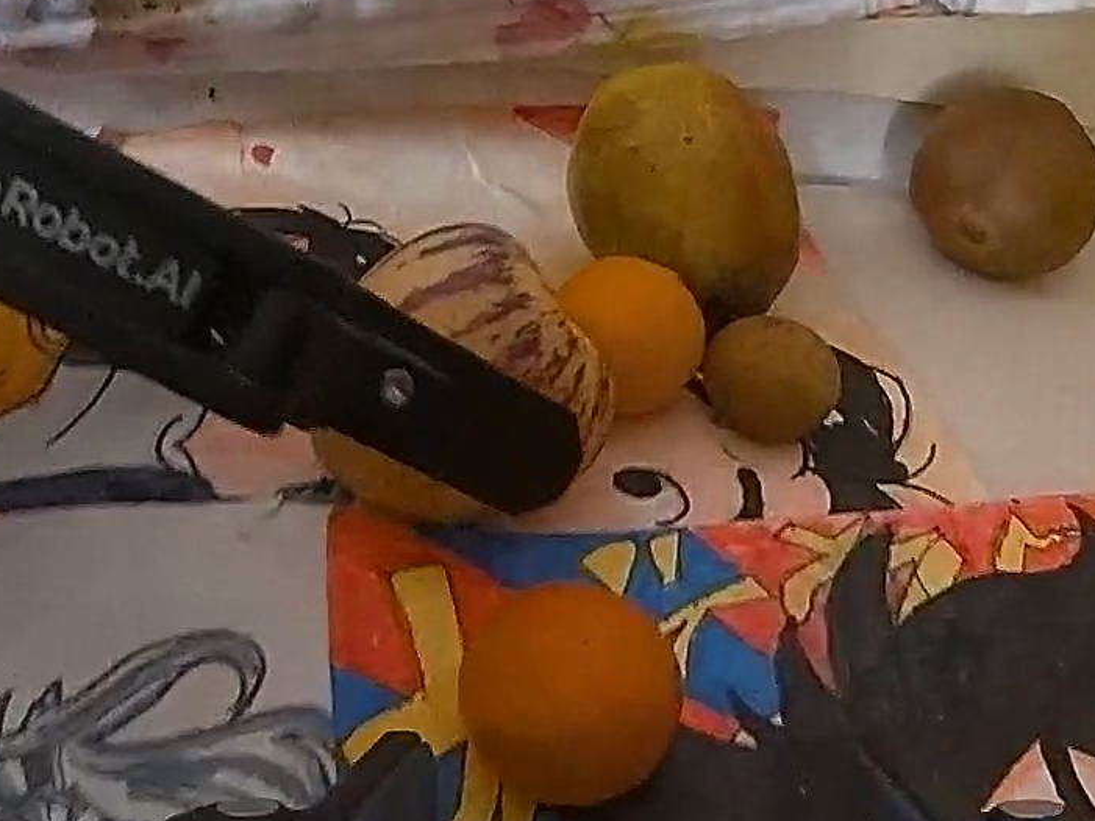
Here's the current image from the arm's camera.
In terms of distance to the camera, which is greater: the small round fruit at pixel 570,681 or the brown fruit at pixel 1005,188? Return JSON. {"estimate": "brown fruit"}
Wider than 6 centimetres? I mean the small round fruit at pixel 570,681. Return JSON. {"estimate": false}
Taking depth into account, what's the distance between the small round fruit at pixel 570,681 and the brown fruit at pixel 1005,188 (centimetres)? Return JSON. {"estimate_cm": 20}
